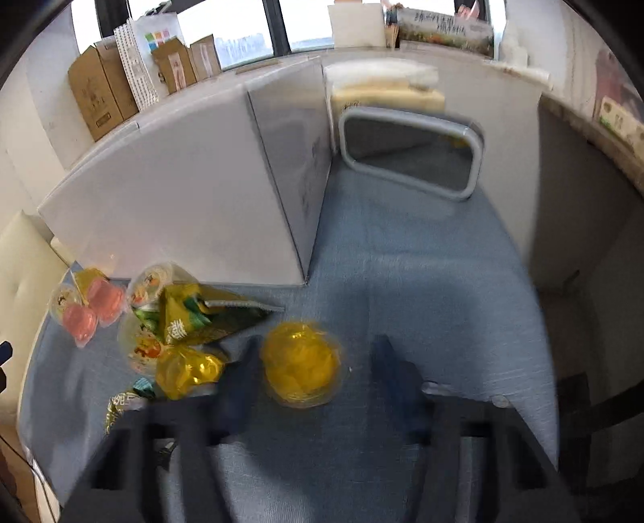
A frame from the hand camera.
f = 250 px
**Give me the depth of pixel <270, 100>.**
3.4 inches

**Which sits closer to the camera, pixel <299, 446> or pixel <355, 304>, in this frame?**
pixel <299, 446>

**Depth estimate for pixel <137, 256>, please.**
6.1 inches

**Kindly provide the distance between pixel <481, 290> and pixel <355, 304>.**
3.4 inches

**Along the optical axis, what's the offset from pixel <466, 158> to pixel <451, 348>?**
-1.4 inches

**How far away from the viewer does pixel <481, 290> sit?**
5.4 inches

